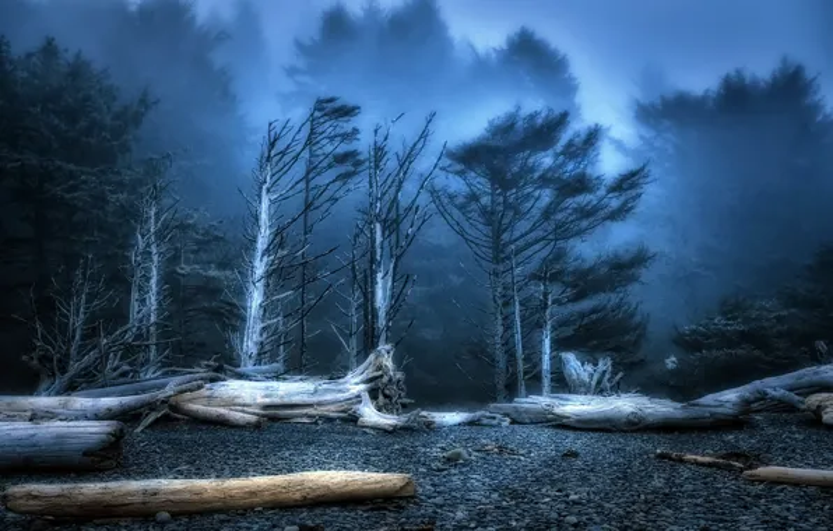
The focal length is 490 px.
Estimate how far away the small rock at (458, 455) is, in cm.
489.5
